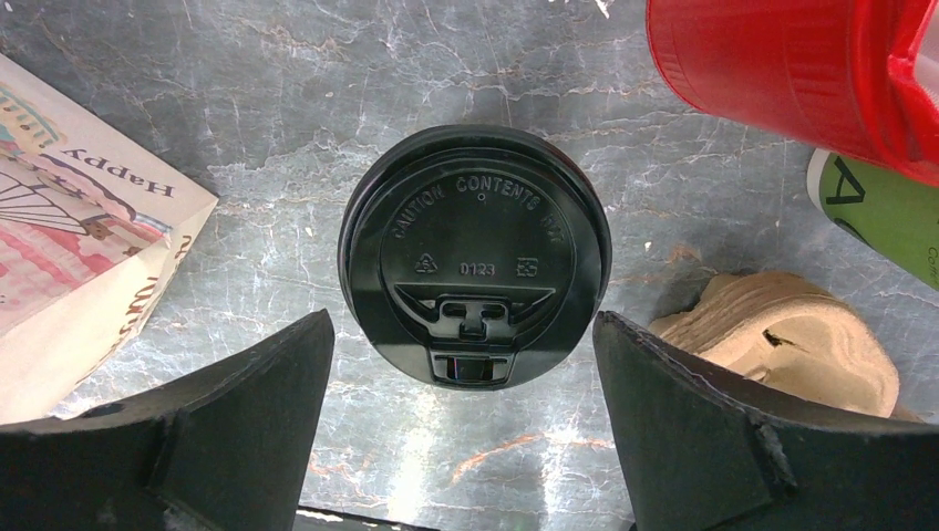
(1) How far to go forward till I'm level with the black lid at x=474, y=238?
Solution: 0.6 in.
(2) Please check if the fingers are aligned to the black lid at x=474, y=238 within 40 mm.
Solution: Yes.
